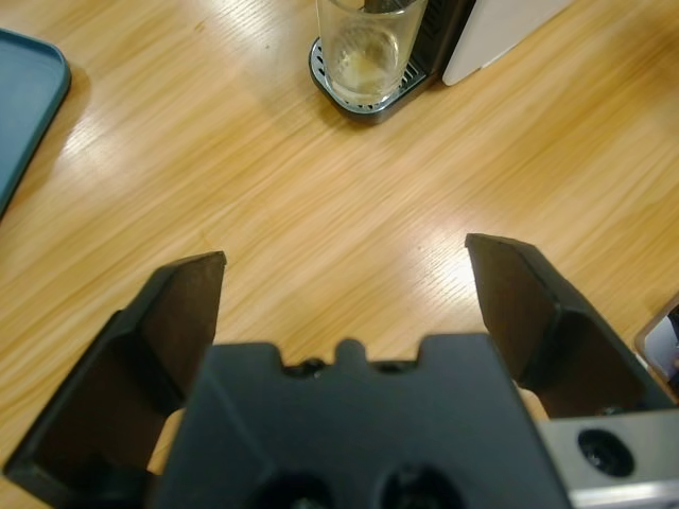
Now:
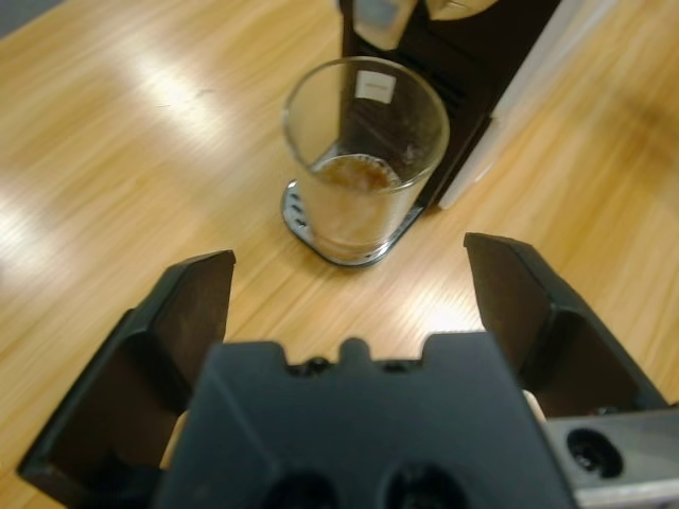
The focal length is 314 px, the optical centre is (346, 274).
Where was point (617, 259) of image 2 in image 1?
[591, 156]
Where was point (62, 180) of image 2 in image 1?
[138, 17]
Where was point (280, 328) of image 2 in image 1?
[296, 159]
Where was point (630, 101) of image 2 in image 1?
[654, 23]
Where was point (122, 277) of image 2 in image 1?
[181, 100]
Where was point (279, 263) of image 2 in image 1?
[302, 109]
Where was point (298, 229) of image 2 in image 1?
[321, 78]
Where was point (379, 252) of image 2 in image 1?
[382, 107]
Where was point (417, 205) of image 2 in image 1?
[423, 72]
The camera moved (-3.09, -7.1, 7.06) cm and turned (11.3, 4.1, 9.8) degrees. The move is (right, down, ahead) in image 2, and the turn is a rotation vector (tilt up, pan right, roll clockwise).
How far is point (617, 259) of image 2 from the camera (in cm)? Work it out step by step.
Same point in image 1: (591, 156)
Lens distortion: small
Corrected for the turn = (591, 156) rotated by (-11.3, -4.1, -9.8) degrees = (528, 193)
Shift in x = 528 − 617 = -89 px
Pixels from centre = 528 − 346 = 182 px
Depth = (focal length × move right − pixels from centre × move ahead) / shift = (314 × (-3.09) − 182 × 7.06) / (-89) = (-970.26 − 1284.92) / (-89) = -2255.18 / (-89) = 25.3 cm
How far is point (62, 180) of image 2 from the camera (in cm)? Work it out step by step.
Same point in image 1: (138, 17)
Lens distortion: too large to triangulate
Depth by eye ≈ 23.5 cm
